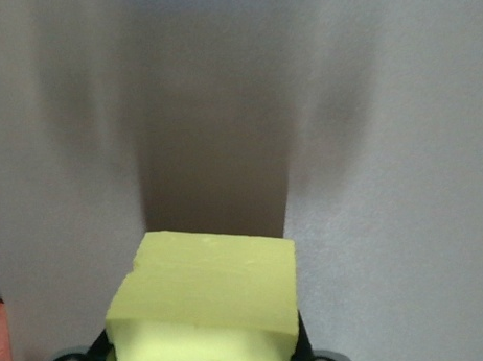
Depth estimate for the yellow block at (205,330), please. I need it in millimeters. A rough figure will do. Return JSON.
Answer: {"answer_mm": 119}
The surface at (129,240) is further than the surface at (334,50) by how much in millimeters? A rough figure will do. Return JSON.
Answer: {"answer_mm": 36}
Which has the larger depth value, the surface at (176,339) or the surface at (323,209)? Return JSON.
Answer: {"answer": "surface at (323,209)"}
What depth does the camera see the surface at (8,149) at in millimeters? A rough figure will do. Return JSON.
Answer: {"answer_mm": 196}
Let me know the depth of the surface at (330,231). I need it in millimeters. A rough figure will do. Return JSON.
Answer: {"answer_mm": 195}
